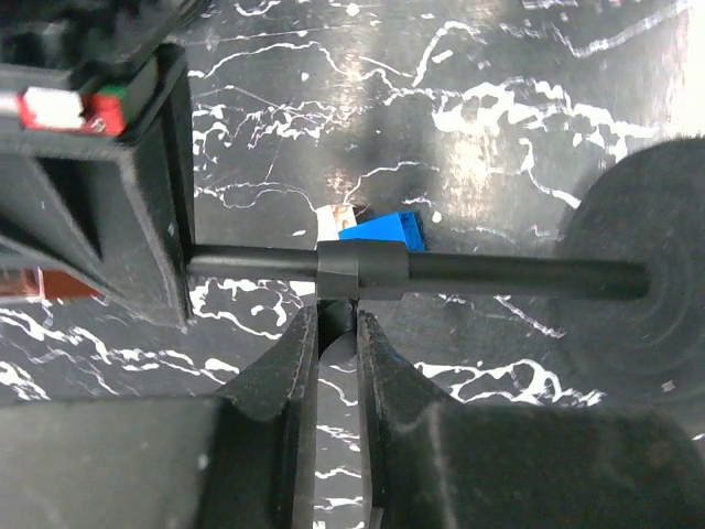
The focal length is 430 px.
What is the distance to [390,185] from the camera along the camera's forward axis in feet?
0.880

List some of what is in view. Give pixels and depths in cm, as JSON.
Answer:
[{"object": "small blue-and-white block", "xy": [379, 229], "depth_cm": 24.2}, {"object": "collar", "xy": [361, 270], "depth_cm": 15.0}]

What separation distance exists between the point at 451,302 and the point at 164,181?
19.1cm

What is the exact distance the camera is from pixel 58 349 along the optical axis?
43.3cm

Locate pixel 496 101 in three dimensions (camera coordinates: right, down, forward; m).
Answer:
(0.084, -0.092, 0.237)

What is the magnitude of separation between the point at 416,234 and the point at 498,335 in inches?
3.03

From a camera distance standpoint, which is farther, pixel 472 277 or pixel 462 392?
pixel 462 392

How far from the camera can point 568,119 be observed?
224mm

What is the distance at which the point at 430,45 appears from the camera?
0.246m

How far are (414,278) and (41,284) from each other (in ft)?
0.988

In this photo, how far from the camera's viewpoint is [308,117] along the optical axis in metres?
0.284

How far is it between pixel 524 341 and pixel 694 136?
131mm

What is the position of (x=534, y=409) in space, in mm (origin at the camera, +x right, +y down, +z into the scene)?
(15, 11, 34)

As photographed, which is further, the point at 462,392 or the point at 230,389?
the point at 462,392

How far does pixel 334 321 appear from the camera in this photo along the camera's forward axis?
0.458 feet

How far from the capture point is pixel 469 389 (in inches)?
10.49

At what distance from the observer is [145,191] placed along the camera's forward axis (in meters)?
0.105

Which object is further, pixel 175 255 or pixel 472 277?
pixel 472 277
